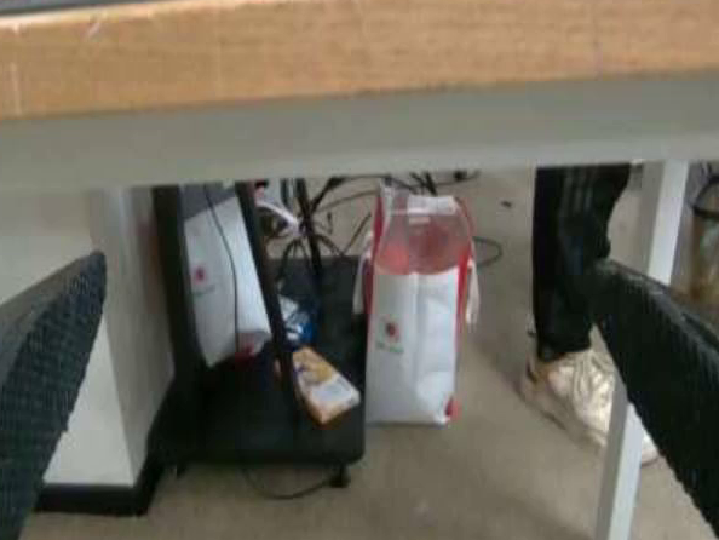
Input: Report the depth value at the spot at pixel column 118, row 225.
Output: 97.0 cm
Input: How far apart are the spot at pixel column 363, row 477 and the spot at pixel column 649, row 235 in real space, point to point?
Output: 62.1 cm
Input: Give an estimate of the distance between the spot at pixel column 63, row 87 and the spot at pixel column 185, row 343.
Output: 97.7 cm
Input: Range to the spot at pixel column 649, row 235?
Output: 70.4 cm
Input: Based on this photo, what's the distance between the spot at pixel column 638, row 523 and the spot at pixel column 118, row 225?
Output: 95.6 cm
Input: How far back from the lens is the spot at pixel column 363, row 477?
Output: 112.3 cm
Input: Say the depth of the spot at pixel column 638, row 523.
Output: 103.2 cm
